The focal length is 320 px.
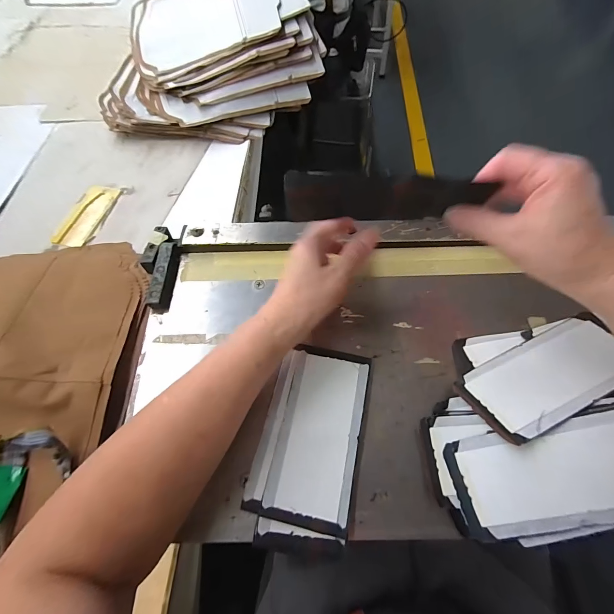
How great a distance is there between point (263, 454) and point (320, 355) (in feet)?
0.33

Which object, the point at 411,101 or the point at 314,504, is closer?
the point at 314,504

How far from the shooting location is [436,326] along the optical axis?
337mm

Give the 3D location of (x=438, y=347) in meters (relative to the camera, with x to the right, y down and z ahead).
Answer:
(0.134, 0.041, 0.325)

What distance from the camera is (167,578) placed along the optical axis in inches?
13.22

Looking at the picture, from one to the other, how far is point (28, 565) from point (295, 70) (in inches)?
32.70

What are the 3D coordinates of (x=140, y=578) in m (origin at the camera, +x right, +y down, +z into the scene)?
(-0.115, 0.187, 0.220)

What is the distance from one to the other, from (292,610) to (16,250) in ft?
2.19

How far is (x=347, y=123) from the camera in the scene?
1.43m

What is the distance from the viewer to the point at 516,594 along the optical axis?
34.7cm

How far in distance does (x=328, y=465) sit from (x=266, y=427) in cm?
6.2

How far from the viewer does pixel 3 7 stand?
3.371 feet

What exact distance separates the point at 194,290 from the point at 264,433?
0.18 meters

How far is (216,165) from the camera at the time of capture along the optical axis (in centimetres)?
62.8

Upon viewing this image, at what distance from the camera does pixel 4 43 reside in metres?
0.94

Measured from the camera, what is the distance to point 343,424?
28.5 centimetres

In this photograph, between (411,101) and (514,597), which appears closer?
(514,597)

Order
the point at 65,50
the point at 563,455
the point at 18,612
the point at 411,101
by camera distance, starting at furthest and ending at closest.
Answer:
the point at 411,101 > the point at 65,50 > the point at 563,455 > the point at 18,612

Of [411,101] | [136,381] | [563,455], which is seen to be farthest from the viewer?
[411,101]

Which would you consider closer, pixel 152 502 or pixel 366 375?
pixel 152 502

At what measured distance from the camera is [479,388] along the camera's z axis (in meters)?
0.28

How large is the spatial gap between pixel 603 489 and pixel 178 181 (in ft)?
2.34

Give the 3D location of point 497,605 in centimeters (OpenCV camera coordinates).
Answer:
(20.3, 31.8, 34.1)
